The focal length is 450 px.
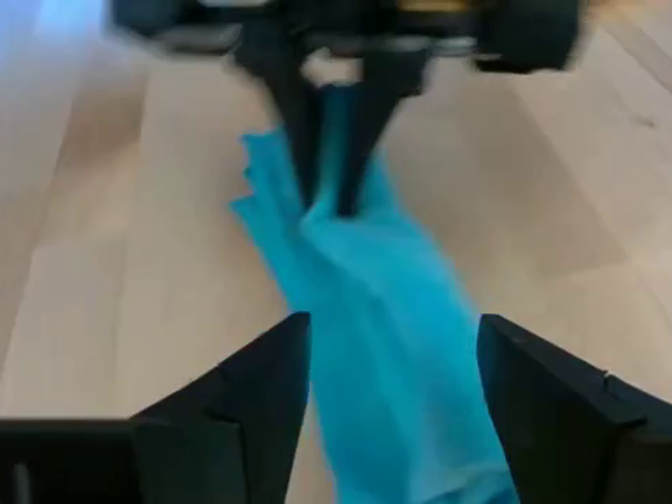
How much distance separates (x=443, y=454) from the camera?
15.5 centimetres

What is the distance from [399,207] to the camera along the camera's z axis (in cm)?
23.0

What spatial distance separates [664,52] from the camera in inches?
11.77

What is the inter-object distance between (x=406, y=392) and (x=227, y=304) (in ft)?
0.290

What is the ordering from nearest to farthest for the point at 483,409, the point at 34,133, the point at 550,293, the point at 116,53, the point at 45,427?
1. the point at 45,427
2. the point at 483,409
3. the point at 550,293
4. the point at 34,133
5. the point at 116,53

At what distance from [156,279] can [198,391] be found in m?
0.162

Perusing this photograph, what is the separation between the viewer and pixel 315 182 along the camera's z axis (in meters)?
0.218

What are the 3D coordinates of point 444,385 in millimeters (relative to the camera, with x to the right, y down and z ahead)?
(41, 50, 168)

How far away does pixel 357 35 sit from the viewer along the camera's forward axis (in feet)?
0.616

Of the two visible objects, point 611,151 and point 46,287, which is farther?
point 611,151

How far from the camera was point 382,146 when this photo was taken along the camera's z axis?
26.0 cm

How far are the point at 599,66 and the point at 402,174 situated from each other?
16.9 cm

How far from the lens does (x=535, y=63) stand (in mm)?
172

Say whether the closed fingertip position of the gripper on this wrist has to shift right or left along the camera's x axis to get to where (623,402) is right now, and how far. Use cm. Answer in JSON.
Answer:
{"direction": "right", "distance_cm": 2.5}

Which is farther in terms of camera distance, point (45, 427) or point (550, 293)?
point (550, 293)

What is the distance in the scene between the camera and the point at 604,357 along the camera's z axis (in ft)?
0.585

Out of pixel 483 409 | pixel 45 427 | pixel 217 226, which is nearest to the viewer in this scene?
pixel 45 427

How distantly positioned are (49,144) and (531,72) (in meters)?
0.271

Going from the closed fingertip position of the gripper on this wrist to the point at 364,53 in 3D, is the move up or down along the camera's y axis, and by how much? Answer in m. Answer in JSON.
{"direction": "up", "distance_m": 0.100}

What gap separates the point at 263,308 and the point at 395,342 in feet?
0.199

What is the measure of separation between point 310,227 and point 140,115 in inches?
6.02

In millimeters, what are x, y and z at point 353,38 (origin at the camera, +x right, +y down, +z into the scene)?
(7, -89, 189)

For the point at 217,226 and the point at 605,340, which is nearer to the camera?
the point at 605,340

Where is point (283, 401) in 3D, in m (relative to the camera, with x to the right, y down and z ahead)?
(-0.008, 0.024, 0.073)

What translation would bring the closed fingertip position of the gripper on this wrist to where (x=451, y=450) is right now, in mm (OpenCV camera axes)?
(25, 50, 48)

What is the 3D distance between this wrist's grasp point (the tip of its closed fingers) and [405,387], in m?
0.070

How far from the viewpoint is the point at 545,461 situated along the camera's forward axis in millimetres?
72
